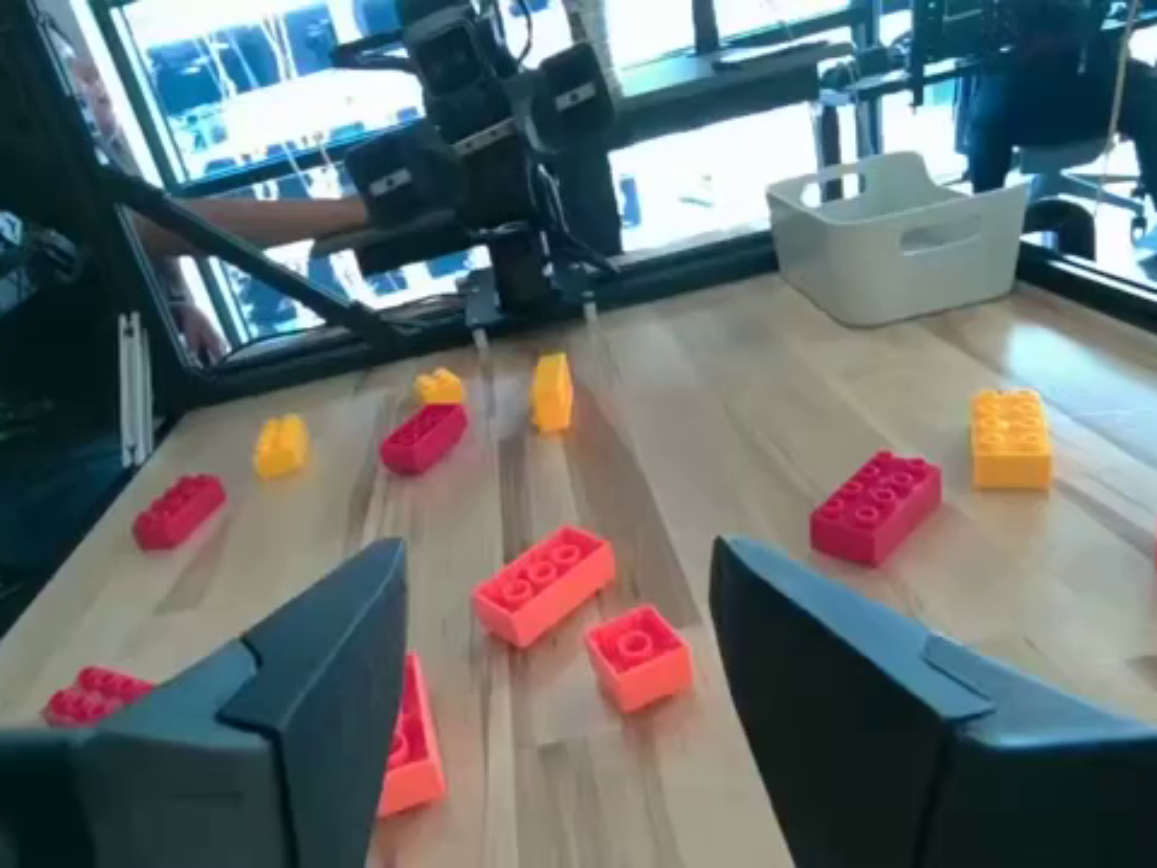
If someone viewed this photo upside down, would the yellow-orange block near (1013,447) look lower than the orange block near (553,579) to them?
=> yes
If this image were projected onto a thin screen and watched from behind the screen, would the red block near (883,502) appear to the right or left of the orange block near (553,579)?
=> left
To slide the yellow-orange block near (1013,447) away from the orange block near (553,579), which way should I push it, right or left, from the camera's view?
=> right
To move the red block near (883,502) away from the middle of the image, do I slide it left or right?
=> right
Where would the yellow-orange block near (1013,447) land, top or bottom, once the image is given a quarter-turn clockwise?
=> bottom
